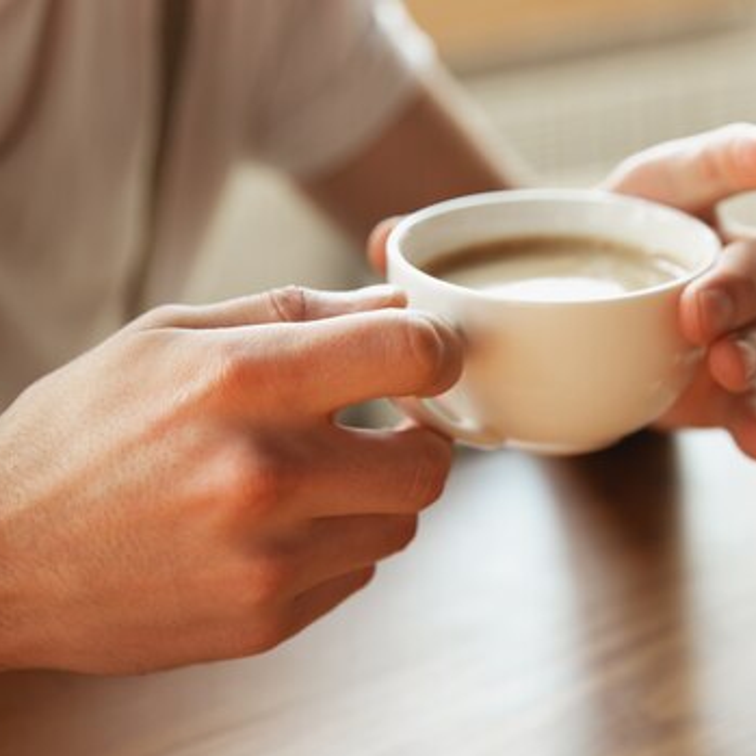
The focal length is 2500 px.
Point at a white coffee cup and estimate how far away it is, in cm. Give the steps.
Pixel: (553, 341)
Endpoints: (388, 276), (700, 354)
Size in the image = sqrt((700 - 388)^2 + (354 - 276)^2) = 322 px
Physical size: about 8.6 cm
Distance from the camera = focal length * physical size / size in the image = 2500 * 8.6 / 322 = 66.8 cm
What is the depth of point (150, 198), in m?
1.005
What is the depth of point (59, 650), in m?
0.673
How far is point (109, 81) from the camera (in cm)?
94.7
